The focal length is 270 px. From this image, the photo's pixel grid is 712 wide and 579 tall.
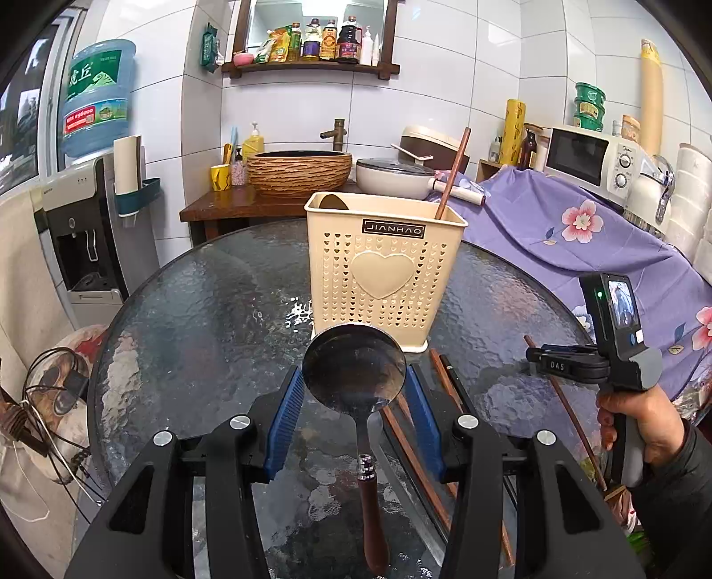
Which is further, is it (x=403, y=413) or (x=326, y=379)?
(x=403, y=413)

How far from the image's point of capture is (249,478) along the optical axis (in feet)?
0.202

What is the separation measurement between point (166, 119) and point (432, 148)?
0.982 metres

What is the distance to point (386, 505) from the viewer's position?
6.34 inches

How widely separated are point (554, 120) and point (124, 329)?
158.6 cm

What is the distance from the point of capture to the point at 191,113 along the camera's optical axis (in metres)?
0.659

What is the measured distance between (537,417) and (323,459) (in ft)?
0.735

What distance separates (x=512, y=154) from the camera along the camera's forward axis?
992 millimetres

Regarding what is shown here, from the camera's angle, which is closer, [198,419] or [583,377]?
[583,377]

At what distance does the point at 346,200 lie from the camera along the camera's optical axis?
0.270 m

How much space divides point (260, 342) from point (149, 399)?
0.147 metres

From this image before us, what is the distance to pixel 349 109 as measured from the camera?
1004mm

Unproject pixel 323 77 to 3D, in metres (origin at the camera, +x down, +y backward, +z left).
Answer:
(-0.974, -0.898, 0.142)

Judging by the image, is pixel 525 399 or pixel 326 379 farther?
pixel 525 399

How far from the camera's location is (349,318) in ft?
0.919

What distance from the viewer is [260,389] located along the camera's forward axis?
24.4 centimetres

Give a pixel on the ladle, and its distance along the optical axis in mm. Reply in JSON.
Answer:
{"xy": [355, 373], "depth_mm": 120}

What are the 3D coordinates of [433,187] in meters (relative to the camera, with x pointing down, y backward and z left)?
(-0.377, -0.836, -0.262)
